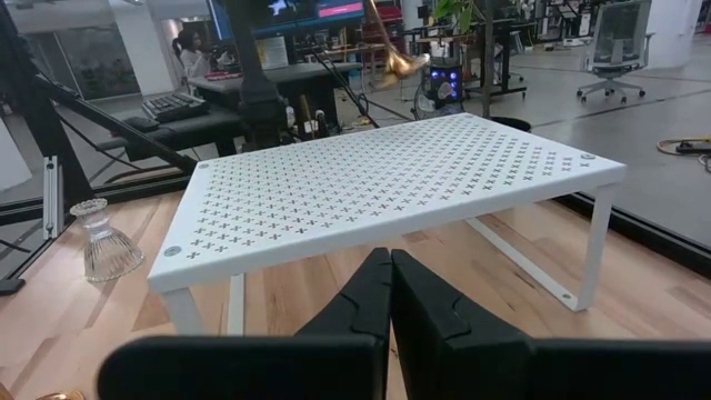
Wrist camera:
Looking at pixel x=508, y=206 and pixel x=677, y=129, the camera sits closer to pixel x=508, y=206.
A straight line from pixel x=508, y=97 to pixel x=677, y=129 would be 149.7 cm long.
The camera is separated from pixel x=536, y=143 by 31.2 cm.
